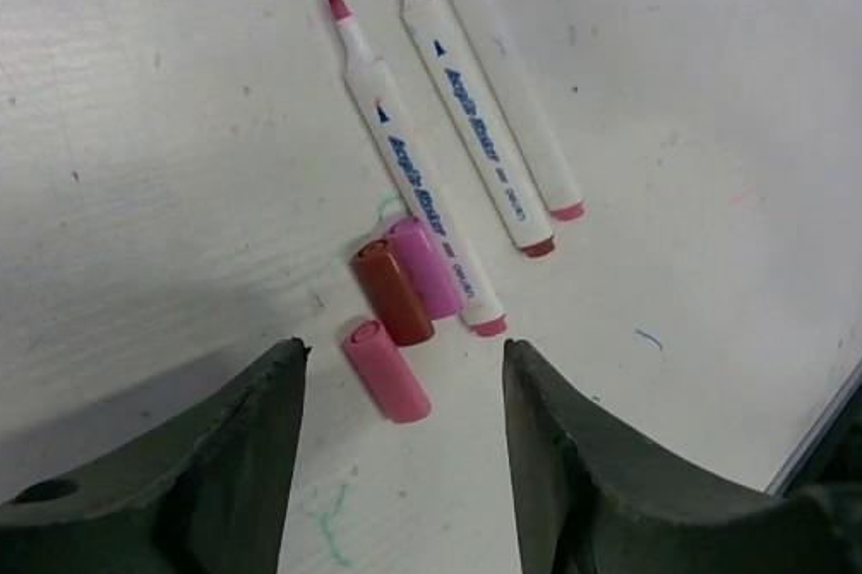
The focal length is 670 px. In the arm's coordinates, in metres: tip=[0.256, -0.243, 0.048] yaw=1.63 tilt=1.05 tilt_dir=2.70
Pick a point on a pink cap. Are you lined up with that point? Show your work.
Pink cap: pixel (389, 379)
Where the gripper would land if it went straight down: (321, 336)
Gap right in the picture ≈ 0.018 m
Gap up in the picture ≈ -0.013 m
Picture right, in the arm's axes = (cos(yaw), sin(yaw)) = (cos(1.63), sin(1.63)) = (-0.059, 0.998)
Picture up, in the arm's axes = (-sin(yaw), cos(yaw)) = (-0.998, -0.059)
Move = gap right × picture right + gap up × picture up = 0.018 × (-0.059, 0.998) + (-0.013) × (-0.998, -0.059) = (0.012, 0.019) m
Goal = tip + move = (0.256, -0.243) + (0.012, 0.019) = (0.268, -0.224) m
Length of the move = √(0.012² + 0.019²) = 0.022 m
Lined up (within 0.02 m)? 0.022 ≥ 0.02, so no
